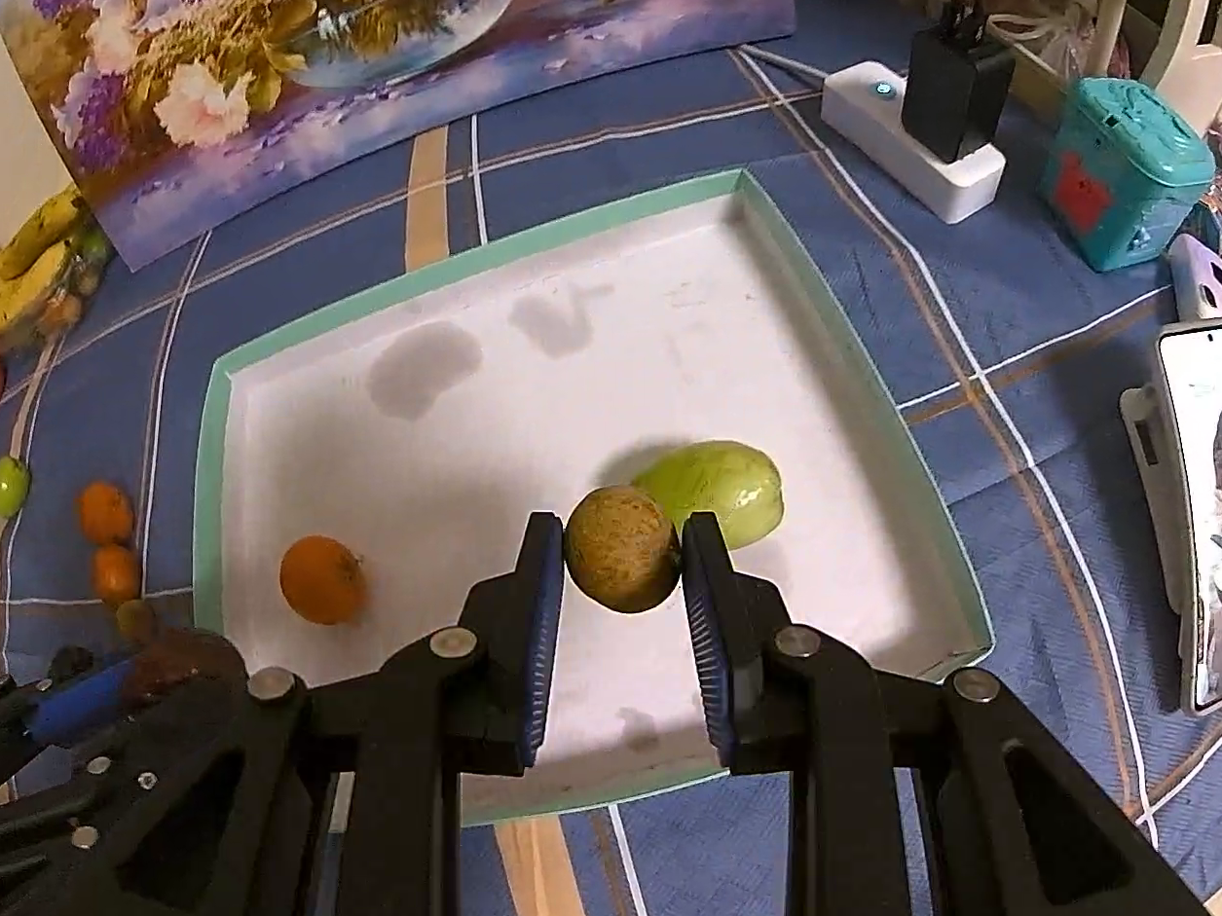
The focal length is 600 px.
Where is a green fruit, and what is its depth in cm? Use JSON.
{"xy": [728, 479], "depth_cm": 18.7}
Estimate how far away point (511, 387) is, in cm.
26.2
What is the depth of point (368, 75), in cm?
35.3
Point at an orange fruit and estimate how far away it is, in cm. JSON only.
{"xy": [317, 575], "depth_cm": 19.8}
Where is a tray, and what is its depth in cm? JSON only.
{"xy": [529, 369], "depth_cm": 26.5}
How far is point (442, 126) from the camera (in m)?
0.396
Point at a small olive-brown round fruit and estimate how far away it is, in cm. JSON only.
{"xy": [620, 540], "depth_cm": 11.3}
